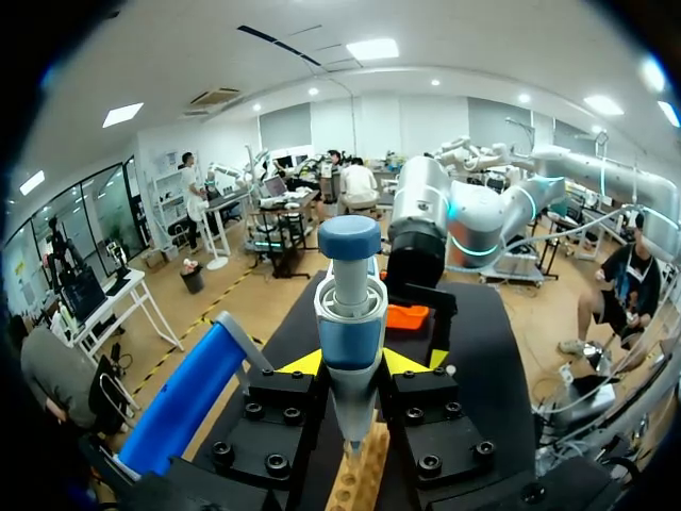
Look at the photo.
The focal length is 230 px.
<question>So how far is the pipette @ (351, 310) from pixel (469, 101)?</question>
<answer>5.700 m</answer>
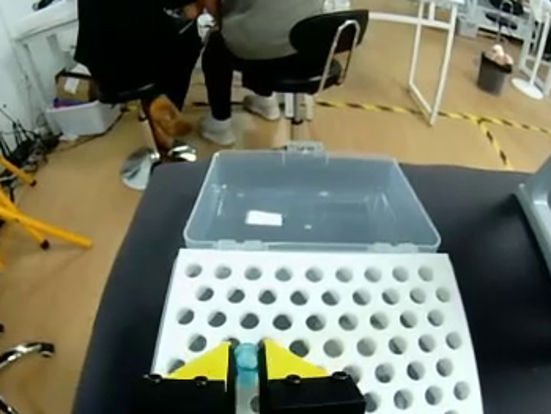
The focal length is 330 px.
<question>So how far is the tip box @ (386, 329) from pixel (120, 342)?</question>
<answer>0.157 m</answer>
